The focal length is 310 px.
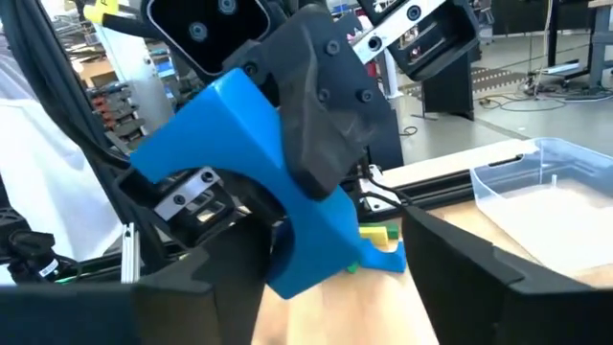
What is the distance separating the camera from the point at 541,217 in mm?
435

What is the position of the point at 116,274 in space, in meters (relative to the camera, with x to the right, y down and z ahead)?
(-0.358, 0.194, 0.582)

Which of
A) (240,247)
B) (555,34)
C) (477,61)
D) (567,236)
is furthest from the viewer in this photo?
(477,61)

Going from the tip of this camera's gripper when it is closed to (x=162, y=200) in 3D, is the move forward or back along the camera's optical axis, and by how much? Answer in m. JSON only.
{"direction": "forward", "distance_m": 0.049}

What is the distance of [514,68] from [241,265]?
4.667 m

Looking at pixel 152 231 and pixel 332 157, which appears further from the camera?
pixel 152 231

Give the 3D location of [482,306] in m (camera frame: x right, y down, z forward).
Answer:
(0.038, 0.029, 0.066)

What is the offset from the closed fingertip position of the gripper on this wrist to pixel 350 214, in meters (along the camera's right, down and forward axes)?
(0.003, -0.005, -0.012)

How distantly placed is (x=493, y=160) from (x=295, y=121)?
1.936 ft

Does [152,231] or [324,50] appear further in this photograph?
[152,231]

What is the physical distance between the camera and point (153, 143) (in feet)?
0.256

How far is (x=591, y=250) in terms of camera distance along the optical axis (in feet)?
1.195

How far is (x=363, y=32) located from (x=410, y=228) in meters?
0.093

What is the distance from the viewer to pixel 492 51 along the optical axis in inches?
162.37

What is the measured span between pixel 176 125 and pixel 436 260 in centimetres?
7.6

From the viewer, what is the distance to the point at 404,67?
0.149 m

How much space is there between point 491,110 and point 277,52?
3758 millimetres

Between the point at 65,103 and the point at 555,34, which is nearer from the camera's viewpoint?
the point at 65,103

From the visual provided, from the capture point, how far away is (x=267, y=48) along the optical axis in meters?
0.120

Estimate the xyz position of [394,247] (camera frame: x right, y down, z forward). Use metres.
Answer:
(0.132, 0.113, 0.464)

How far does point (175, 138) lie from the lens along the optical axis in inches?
3.03

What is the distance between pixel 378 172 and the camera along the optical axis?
647 mm

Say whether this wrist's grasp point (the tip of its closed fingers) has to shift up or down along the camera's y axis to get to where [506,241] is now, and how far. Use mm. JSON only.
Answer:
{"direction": "down", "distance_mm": 76}

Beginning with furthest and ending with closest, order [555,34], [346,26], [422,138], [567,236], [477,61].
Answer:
[477,61] → [555,34] → [422,138] → [567,236] → [346,26]

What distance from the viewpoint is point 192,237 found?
0.545 feet

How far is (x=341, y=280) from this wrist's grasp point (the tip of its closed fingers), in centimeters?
34.9

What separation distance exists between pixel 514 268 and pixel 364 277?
38.2 cm
